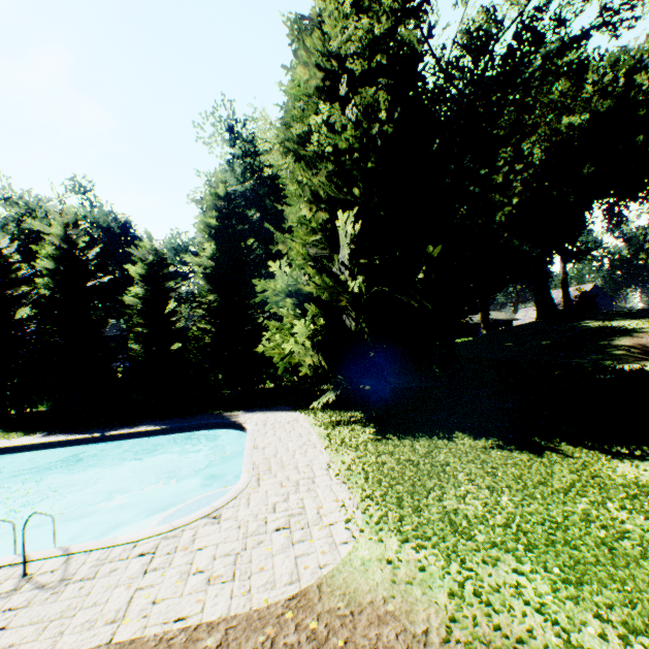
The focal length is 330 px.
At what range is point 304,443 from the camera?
11.9 m

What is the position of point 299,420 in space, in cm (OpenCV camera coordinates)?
(-116, 448, 1530)

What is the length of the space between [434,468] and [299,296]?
9970 mm

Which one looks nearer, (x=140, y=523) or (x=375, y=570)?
(x=375, y=570)

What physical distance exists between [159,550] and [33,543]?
8625 millimetres

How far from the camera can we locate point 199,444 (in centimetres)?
1612

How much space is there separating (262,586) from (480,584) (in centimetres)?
321

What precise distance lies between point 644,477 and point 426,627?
6.97 m

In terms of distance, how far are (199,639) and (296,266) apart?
11317 millimetres

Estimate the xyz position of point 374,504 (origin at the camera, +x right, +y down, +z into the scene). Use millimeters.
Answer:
(1092, 3977, 7258)

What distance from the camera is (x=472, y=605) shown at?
439cm

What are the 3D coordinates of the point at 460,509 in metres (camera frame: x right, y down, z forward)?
(2.79, 3.80, 6.75)

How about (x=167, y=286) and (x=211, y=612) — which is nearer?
(x=211, y=612)

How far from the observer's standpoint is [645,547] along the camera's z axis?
5.20m

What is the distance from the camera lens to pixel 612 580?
460cm

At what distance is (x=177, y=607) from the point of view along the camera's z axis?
4743mm

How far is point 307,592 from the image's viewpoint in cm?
485

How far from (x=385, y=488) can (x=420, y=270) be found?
325 inches

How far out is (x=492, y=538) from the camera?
576 cm

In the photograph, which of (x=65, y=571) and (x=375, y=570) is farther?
(x=65, y=571)

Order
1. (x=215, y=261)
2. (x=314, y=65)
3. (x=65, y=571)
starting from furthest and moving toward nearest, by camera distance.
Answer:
(x=215, y=261) > (x=314, y=65) > (x=65, y=571)

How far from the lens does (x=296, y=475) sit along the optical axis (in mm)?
9108

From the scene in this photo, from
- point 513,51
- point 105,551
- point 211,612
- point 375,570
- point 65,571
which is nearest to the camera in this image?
point 211,612
